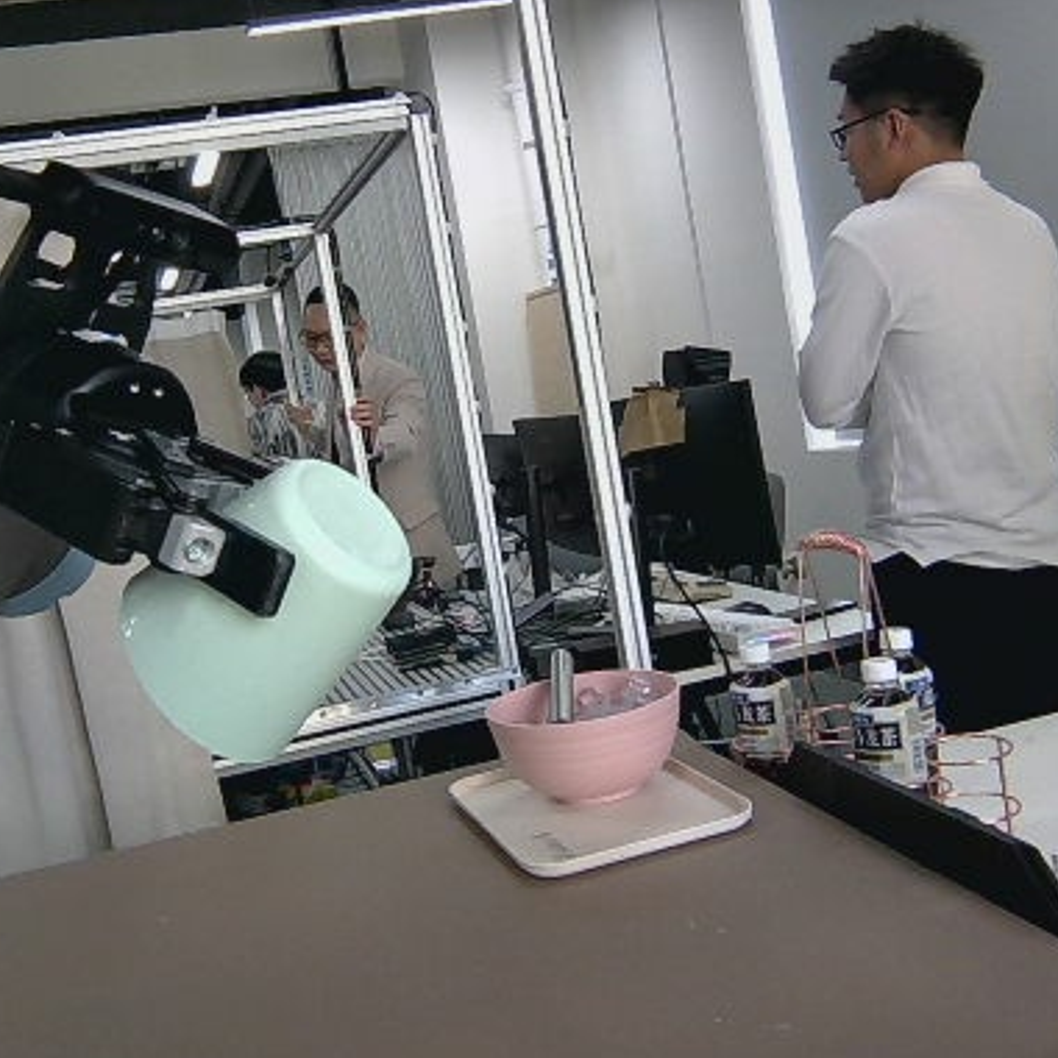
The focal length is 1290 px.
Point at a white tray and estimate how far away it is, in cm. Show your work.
Pixel: (547, 836)
Endpoints: (479, 825), (748, 812)
Apparent size = √((748 − 479)² + (825 − 812)²) = 269 px
True size ≈ 26.3 cm
Depth = focal length × true size / apparent size = 1290 × 26.3 / 269 = 126.1 cm
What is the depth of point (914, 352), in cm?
205.3
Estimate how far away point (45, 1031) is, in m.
0.965
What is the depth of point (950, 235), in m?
2.046
